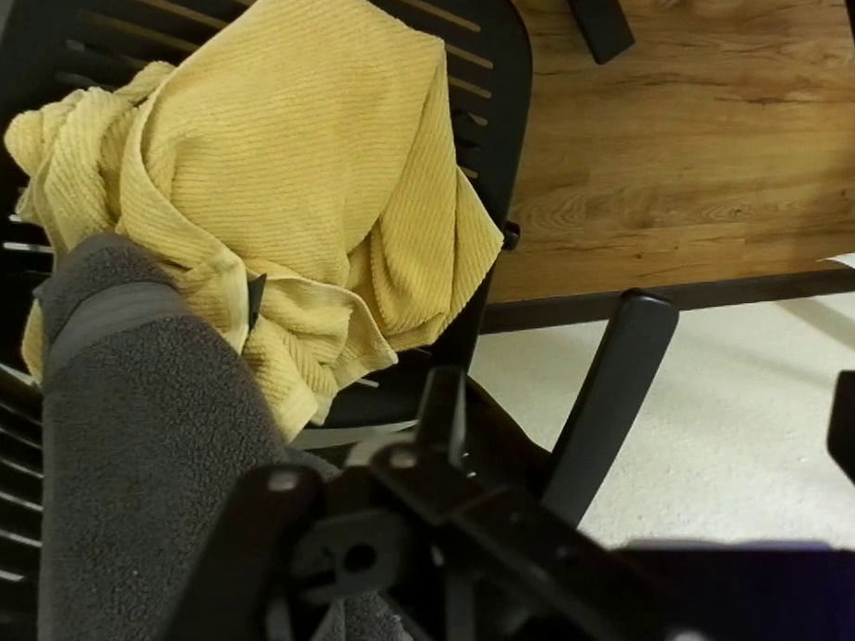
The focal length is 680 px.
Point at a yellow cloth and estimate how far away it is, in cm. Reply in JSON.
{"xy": [264, 159], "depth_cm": 53.1}
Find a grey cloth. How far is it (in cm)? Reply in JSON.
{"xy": [158, 417], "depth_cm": 44.6}
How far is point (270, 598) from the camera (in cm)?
8.3
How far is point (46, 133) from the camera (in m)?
0.49
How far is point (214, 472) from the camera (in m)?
0.43
